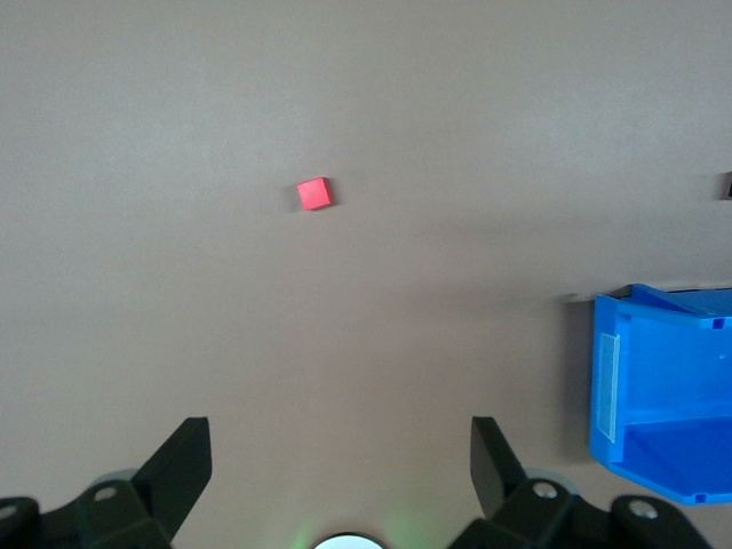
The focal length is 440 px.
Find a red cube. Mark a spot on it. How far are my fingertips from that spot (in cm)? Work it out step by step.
Where the fingertips would meet: pixel (341, 447), depth ~ 16.4 cm
Red cube: pixel (313, 191), depth ~ 56.5 cm
Ahead = object depth - fingertip depth = 56.5 - 16.4 = 40.1 cm
Right of the fingertips ~ -6.0 cm
Down from the fingertips ~ -17.4 cm
Distance = sqrt(ahead**2 + right**2 + down**2) = sqrt(40.1**2 + (-6.0)**2 + (-17.4)**2) = 44.1 cm
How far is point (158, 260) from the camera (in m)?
0.62
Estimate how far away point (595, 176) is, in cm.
59.5
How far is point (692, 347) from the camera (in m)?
0.64
